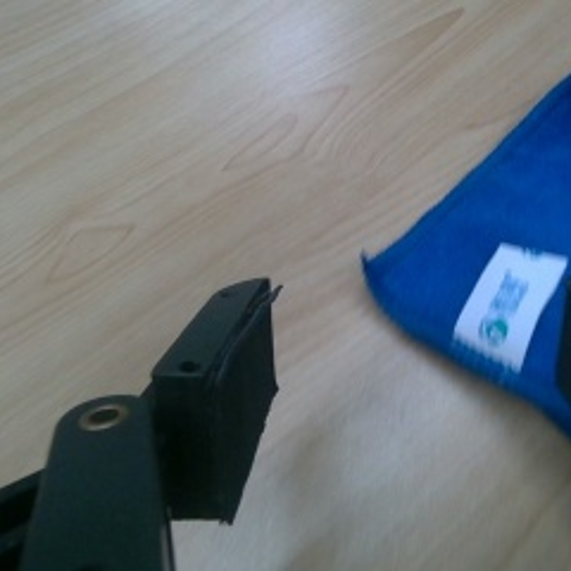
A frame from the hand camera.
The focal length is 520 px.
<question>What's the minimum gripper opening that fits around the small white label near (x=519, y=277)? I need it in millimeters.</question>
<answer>20 millimeters</answer>
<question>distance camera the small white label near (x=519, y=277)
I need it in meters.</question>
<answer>0.156 meters</answer>
